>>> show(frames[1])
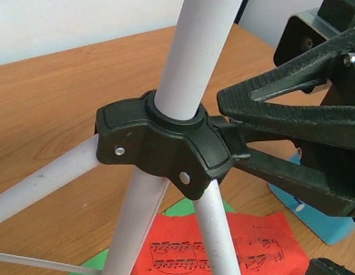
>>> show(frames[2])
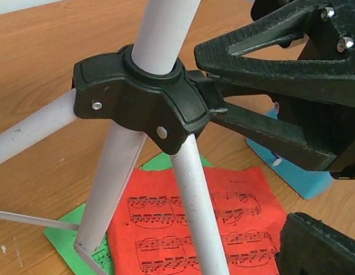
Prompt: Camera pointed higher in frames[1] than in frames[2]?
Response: yes

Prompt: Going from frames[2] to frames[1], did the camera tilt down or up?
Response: up

